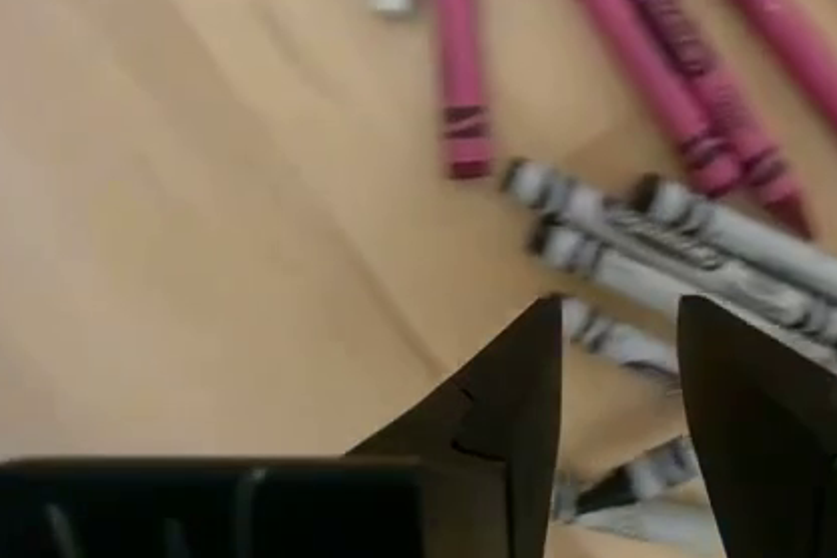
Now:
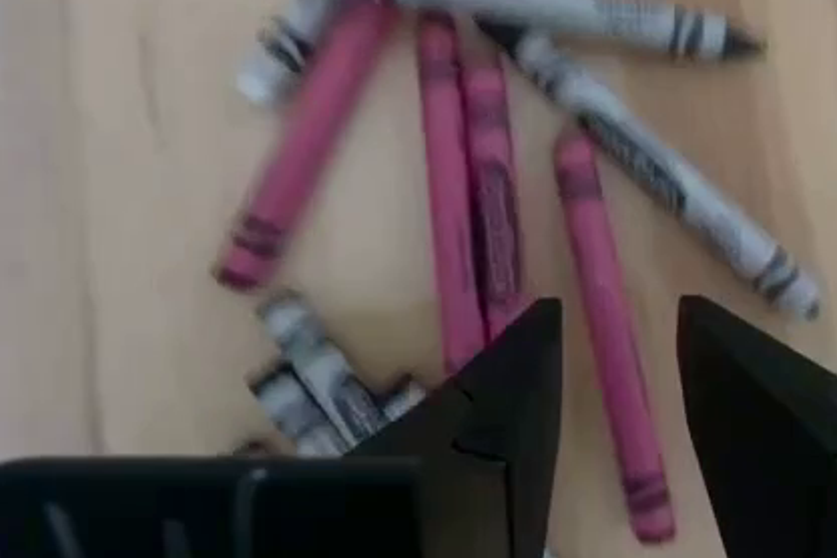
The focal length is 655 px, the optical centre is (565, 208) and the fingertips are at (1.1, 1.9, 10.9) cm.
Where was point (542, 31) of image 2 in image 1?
out of view
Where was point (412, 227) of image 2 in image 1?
[584, 52]
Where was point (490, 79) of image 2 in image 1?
out of view
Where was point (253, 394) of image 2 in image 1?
[534, 254]
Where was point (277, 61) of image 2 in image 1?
out of view
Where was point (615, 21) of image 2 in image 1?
out of view
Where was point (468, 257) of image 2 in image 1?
[654, 45]
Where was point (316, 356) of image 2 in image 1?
[571, 198]
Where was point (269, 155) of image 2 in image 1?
[437, 47]
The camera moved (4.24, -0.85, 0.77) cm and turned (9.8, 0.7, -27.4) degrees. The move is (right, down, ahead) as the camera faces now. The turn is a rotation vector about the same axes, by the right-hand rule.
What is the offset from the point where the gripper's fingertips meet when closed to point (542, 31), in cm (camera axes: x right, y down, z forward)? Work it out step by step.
Match in image 1: out of view, so can't triangulate
Depth ≈ 12.9 cm
Right of the camera = (x - centre x) · depth / focal length = (542 - 565) · 12.9 / 655 = -0.5 cm
Down from the camera = (y - centre y) · depth / focal length = (31 - 208) · 12.9 / 655 = -3.5 cm
Offset = (right, down, depth) - fingertips = (-0.5, -3.5, 12.9) - (1.1, 1.9, 10.9) = (-1.6, -5.4, 2.0) cm
If I closed now, would that point be between the fingertips? no
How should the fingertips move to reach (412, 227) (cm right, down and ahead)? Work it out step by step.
Match in image 1: (584, 52)
Lens distortion: small
With the camera's turn undone = (584, 52) rotated by (-9.8, -0.7, 27.4) degrees = (618, 186)
Disparity in x = 618 - 412 = 206 px
Pixels from centre = 618 - 565 = 53 px
Depth = (focal length · move right - pixels from centre · move ahead) / disparity = (655 · 4.24 - 53 · 0.77) / 206 = (2777.2 - 40.81) / 206 = 2736.39 / 206 = 13.3 cm
Right of the camera = (x - centre x) · depth / focal length = (412 - 565) · 13.3 / 655 = -3.1 cm
Down from the camera = (y - centre y) · depth / focal length = (227 - 208) · 13.3 / 655 = 0.4 cm
Offset = (right, down, depth) - fingertips = (-3.1, 0.4, 13.3) - (1.1, 1.9, 10.9) = (-4.2, -1.5, 2.4) cm
If I closed now, would that point be between the fingertips? no
